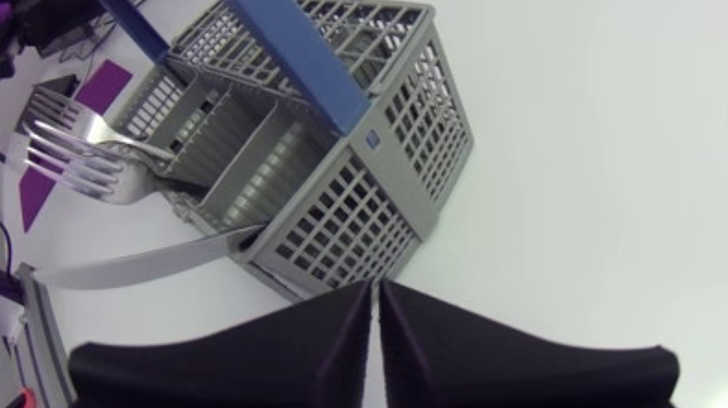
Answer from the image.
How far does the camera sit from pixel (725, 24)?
22.9 centimeters
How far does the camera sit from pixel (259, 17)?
12.3 centimeters
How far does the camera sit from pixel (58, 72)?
102.3 centimeters
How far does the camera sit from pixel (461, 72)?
32.1 centimeters
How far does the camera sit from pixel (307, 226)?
18.3 centimeters
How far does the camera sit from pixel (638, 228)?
20.8 centimeters
